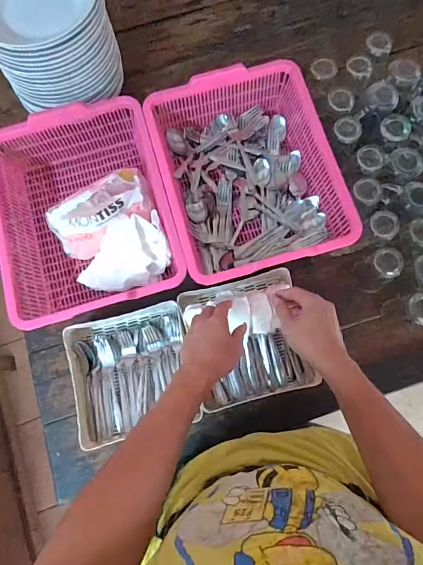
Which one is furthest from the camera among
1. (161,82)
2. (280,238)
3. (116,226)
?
(161,82)

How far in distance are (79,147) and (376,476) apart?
2.495ft

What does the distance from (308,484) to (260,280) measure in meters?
0.419

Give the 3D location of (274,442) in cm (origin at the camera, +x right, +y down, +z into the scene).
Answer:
(8.7, 22.1, 52.3)

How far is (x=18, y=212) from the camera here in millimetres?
746

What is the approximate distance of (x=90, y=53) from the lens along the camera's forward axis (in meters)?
0.727

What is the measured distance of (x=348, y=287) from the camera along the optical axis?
74.5cm

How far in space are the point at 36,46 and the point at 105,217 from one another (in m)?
0.341

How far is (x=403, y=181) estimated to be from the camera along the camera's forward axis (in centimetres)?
72.7

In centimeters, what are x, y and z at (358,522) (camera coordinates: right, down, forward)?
(12.6, 20.5, 32.5)

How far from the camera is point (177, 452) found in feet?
1.384

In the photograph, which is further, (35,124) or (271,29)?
(271,29)

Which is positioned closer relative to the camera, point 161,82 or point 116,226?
point 116,226

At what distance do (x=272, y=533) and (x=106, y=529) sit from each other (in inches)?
5.54

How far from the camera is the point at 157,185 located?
2.294 ft

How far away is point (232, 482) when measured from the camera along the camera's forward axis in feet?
1.277

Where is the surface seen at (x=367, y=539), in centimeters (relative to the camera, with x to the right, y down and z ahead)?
(12.5, 20.6, 30.5)

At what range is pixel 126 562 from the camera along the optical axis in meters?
0.337

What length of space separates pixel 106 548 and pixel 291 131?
76.3cm

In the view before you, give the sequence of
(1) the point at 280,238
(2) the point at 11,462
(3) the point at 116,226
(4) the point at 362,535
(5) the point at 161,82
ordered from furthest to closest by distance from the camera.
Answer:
1. (2) the point at 11,462
2. (5) the point at 161,82
3. (1) the point at 280,238
4. (3) the point at 116,226
5. (4) the point at 362,535

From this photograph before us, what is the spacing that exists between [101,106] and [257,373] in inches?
23.51

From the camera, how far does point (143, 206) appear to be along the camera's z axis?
0.708m

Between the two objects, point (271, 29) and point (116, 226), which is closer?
point (116, 226)
